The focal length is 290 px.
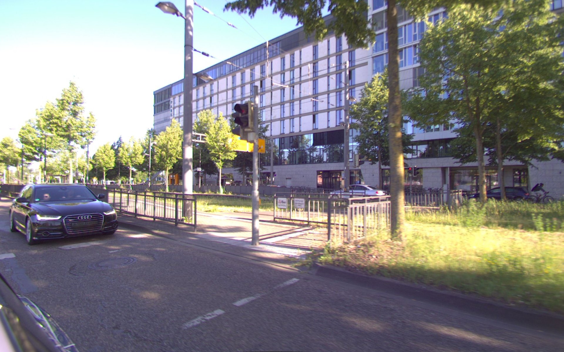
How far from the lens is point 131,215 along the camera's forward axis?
1104cm

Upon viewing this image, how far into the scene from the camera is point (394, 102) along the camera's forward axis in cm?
508

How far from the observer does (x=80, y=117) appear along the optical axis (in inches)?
701

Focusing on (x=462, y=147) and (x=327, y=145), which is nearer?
(x=462, y=147)

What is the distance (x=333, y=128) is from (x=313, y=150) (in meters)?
5.34

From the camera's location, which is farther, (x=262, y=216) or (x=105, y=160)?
(x=105, y=160)

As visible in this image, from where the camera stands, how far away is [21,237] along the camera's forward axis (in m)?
7.55

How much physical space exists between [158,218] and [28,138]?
70.4 feet

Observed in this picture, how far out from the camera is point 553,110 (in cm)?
1276

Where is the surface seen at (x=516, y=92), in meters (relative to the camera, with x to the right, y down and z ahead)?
(10.30, -3.45, 12.65)

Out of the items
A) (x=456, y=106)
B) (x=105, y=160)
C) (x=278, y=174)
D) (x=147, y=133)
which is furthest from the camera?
(x=147, y=133)

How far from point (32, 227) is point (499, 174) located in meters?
49.5

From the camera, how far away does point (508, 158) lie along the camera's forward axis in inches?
909

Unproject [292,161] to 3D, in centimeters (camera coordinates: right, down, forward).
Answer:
(273, -242, 5321)

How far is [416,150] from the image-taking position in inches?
1148

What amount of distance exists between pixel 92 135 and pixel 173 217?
470 inches

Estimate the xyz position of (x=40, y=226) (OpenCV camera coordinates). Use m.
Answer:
(-5.99, 1.25, 7.39)

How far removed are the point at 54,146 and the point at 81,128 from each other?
742 centimetres

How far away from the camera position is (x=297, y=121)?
172ft

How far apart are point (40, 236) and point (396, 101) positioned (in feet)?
30.8

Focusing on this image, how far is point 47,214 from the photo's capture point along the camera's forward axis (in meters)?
7.55

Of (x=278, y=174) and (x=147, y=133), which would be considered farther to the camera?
(x=147, y=133)

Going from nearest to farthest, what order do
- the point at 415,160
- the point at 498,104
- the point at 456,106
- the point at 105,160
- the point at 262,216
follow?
the point at 262,216
the point at 456,106
the point at 498,104
the point at 415,160
the point at 105,160
